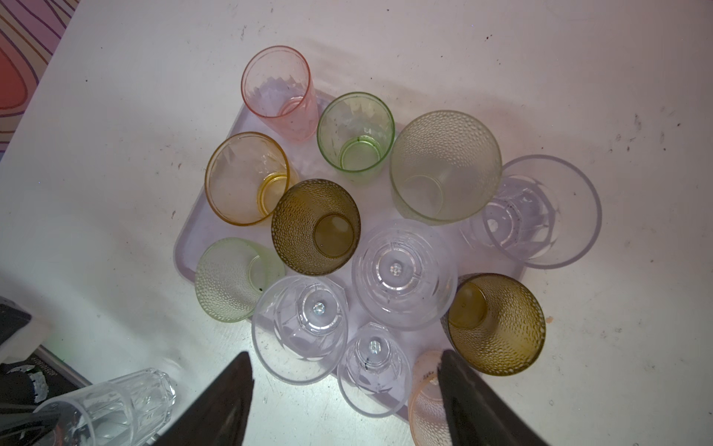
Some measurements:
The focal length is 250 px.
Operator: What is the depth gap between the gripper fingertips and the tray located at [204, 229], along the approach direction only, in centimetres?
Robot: About 23.1 centimetres along the axis.
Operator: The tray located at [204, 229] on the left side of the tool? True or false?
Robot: true
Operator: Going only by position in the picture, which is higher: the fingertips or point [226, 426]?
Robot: The fingertips are higher in the picture.
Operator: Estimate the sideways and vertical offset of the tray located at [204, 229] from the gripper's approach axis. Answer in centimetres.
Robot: The gripper should go 19.0 centimetres to the left and 6.9 centimetres down.
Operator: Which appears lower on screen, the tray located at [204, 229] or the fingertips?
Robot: The fingertips are lower in the picture.
